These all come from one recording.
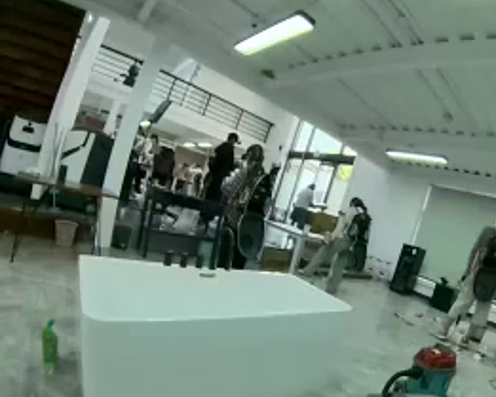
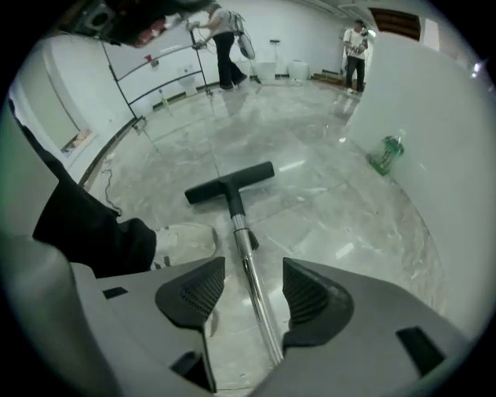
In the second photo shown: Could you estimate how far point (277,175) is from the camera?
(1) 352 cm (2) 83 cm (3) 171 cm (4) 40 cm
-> 4
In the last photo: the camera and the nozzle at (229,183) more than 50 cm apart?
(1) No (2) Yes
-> 1
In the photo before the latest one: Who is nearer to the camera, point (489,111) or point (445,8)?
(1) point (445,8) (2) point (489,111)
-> 1
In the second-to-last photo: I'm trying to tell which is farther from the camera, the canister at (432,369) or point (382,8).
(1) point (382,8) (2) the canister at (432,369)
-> 1
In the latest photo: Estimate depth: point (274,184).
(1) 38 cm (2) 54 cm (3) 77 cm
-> 1
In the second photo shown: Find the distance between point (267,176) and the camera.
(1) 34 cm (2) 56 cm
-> 1
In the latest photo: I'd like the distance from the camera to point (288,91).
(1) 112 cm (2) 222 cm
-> 1
